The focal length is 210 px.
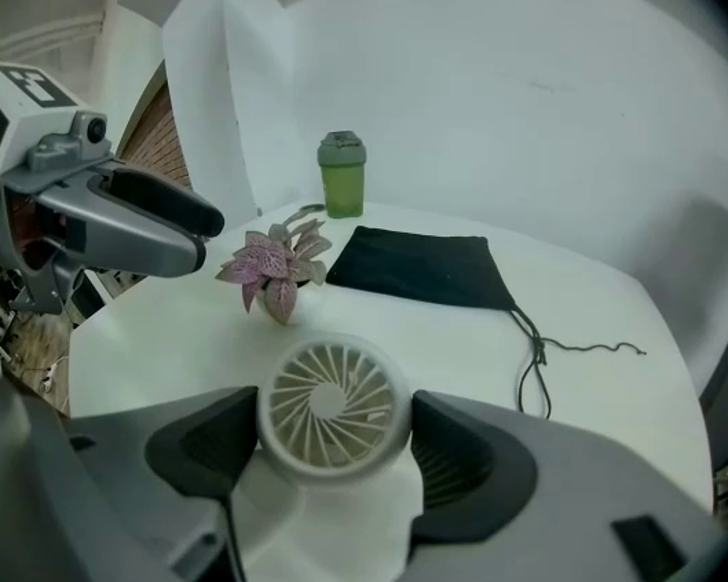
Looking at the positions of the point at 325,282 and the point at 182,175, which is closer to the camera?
the point at 325,282

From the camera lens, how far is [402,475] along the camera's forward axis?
0.316 feet

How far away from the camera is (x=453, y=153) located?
38.7 cm

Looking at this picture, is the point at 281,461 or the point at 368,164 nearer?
the point at 281,461

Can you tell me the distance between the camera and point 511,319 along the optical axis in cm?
18.6

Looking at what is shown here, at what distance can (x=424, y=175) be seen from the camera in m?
0.443

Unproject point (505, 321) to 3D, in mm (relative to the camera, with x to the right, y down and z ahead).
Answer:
(139, 29, 185)

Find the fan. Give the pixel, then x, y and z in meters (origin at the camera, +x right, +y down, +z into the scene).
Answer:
(330,403), at (-0.012, 0.044, 0.075)

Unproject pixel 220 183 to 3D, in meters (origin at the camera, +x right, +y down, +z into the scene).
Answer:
(-0.424, -0.328, 0.495)

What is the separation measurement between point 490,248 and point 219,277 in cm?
35.2

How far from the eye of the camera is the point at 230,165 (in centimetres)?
43.5

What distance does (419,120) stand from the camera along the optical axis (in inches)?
14.68

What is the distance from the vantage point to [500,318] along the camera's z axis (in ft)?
0.619

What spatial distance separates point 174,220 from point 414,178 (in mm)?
482

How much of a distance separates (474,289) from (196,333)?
294 millimetres

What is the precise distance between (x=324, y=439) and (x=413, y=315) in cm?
14.4

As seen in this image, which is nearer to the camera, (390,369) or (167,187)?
(390,369)

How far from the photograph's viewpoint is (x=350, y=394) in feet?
0.255
